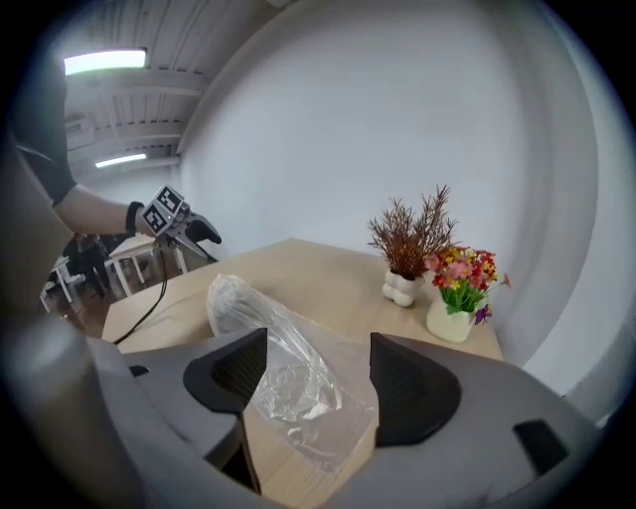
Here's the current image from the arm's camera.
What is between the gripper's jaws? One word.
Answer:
Plastic
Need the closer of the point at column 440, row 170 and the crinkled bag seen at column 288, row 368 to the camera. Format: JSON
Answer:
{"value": "crinkled bag seen at column 288, row 368"}
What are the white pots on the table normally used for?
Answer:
Holding plants or flowers
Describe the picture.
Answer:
A gripper with black-tipped jaws reaches over a wooden table with clear crinkled plastic and two small potted plants, while a person's arm with another device marked with black-and-white patterns is at the left.
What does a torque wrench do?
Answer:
It tightens a bolt or nut to a set amount of turning force.
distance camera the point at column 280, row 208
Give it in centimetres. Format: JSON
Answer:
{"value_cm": 101.3}
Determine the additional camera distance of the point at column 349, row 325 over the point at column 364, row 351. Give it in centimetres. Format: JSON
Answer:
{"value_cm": 6.5}
